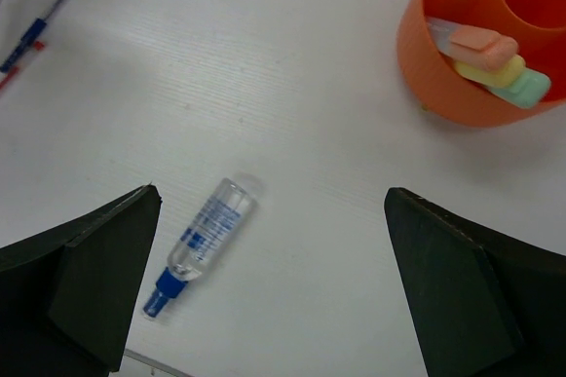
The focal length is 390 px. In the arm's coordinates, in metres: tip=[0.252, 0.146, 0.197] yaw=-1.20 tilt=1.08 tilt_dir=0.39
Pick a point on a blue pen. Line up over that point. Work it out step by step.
Blue pen: at (31, 35)
Spot straight below the gripper: (281, 213)
Gap right in the picture ≈ -0.246 m
Gap up in the picture ≈ 0.174 m
Picture right, in the arm's axes = (cos(yaw), sin(yaw)) = (cos(-1.20), sin(-1.20)) = (0.362, -0.932)
Picture up, in the arm's axes = (-sin(yaw), cos(yaw)) = (0.932, 0.362)
Move = gap right × picture right + gap up × picture up = -0.246 × (0.362, -0.932) + 0.174 × (0.932, 0.362) = (0.073, 0.292) m
Target = tip + move = (0.252, 0.146) + (0.073, 0.292) = (0.325, 0.438) m
Length of the move = √(0.073² + 0.292²) = 0.301 m
Lined up to begin with (within 0.02 m)? 0.301 ≥ 0.02, so no
